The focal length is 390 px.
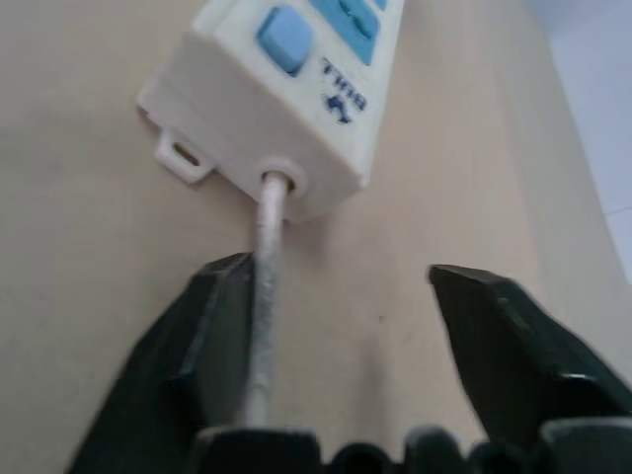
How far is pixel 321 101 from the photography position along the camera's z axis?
0.105 metres

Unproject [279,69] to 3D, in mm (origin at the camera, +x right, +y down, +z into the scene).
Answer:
(-8, -42, 97)

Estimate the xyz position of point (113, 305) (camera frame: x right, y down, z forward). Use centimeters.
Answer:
(-4.6, 1.6, 9.0)

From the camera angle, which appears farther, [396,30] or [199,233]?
[396,30]

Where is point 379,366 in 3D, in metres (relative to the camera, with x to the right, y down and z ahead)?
(0.025, 0.047, 0.142)

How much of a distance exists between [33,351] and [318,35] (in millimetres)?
105

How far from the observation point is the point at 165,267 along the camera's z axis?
3.95 inches

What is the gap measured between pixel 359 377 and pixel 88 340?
8.7 centimetres

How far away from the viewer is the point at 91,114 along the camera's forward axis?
0.100 meters

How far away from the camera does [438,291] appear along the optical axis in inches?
4.05

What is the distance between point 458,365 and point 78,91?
116 millimetres

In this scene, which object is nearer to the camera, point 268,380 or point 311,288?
point 268,380

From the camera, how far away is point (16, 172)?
8.5cm

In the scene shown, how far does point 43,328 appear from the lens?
3.14 inches

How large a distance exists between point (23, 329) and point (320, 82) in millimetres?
90

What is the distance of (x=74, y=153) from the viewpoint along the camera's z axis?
95 mm

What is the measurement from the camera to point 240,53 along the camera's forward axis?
0.091 m

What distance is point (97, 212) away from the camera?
0.094 meters

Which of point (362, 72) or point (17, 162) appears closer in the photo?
point (17, 162)

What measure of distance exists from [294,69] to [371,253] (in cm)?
7.9

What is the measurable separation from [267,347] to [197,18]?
3.10 inches
